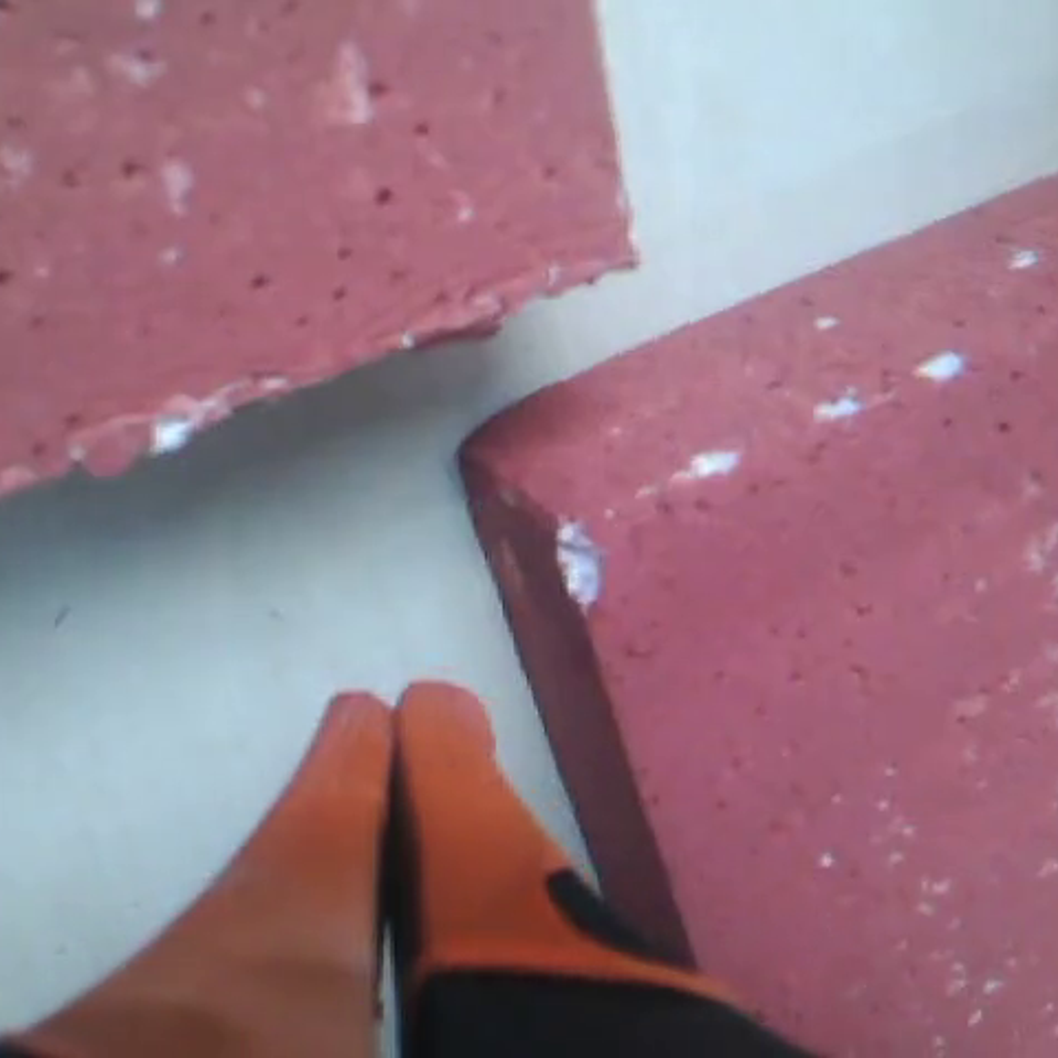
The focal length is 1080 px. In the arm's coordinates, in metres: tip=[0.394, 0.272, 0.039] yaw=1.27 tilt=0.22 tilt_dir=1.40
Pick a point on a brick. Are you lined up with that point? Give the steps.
Brick: at (796, 541)
Going straight down, the gripper lands at: (321, 580)
Offset right in the picture ≈ 0.051 m
Offset up in the picture ≈ 0.021 m
Picture right, in the arm's axes = (cos(yaw), sin(yaw)) = (cos(1.27), sin(1.27)) = (0.296, 0.955)
Picture up, in the arm's axes = (-sin(yaw), cos(yaw)) = (-0.955, 0.296)
Move = offset right * picture right + offset up * picture up = 0.051 * (0.296, 0.955) + 0.021 * (-0.955, 0.296) = (-0.005, 0.055) m
Target = tip + move = (0.394, 0.272) + (-0.005, 0.055) = (0.389, 0.327) m
Distance to move = sqrt((-0.005)^2 + 0.055^2) = 0.055 m
Lined up (within 0.02 m)? 0.055 >= 0.02, so no
